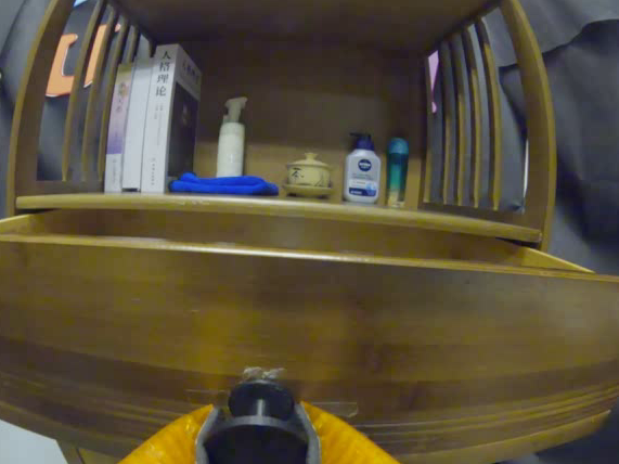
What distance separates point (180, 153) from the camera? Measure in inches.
21.0
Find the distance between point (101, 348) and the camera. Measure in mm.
124
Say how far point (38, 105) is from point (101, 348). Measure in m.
0.342
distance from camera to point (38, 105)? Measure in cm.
27.4
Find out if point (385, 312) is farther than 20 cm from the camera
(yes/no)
no
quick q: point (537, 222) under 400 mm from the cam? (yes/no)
yes
